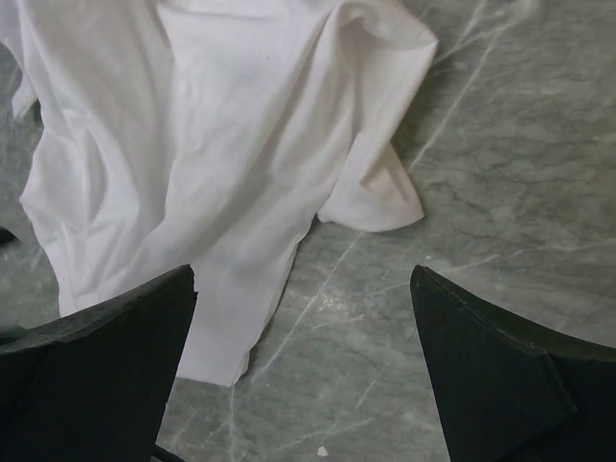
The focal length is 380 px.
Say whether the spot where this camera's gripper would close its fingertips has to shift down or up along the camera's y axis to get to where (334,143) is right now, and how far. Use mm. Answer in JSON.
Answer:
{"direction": "up", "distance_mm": 81}

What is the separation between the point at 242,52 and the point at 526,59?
7.86 inches

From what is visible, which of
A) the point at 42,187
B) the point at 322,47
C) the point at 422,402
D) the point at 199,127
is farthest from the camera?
the point at 42,187

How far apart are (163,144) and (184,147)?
0.028m

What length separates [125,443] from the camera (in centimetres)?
9.7

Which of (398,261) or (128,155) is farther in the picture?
(128,155)

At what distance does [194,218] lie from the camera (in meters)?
0.301

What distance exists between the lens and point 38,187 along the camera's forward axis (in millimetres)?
383

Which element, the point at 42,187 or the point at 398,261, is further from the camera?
the point at 42,187

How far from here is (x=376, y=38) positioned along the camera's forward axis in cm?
25.5

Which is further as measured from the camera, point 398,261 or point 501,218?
point 398,261

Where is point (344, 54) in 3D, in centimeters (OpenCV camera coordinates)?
(1.9, -11.5, 24.9)

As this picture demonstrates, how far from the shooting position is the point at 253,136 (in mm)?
276

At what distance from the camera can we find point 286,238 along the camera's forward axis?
1.018 ft

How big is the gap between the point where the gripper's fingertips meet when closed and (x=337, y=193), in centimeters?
13.6

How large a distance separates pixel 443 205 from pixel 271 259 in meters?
0.142

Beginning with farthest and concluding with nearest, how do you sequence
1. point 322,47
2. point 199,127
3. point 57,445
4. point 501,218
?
point 199,127, point 501,218, point 322,47, point 57,445

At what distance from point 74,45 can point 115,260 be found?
0.191 m

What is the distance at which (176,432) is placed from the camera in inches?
14.13

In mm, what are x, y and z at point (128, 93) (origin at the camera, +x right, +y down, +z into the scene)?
(-161, -117, 324)

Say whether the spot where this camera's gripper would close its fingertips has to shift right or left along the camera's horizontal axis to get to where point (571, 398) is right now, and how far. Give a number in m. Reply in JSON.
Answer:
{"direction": "right", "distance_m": 0.044}

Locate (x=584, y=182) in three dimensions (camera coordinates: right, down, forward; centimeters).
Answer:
(17.2, -3.0, 23.9)

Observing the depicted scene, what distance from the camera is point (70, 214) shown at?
394 mm

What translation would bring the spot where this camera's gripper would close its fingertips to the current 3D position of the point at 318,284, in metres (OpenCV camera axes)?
(0.007, 0.026, 0.154)

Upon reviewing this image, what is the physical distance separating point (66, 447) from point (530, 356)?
0.093 metres

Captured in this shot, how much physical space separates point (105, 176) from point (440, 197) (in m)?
0.290

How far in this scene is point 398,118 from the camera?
9.63 inches
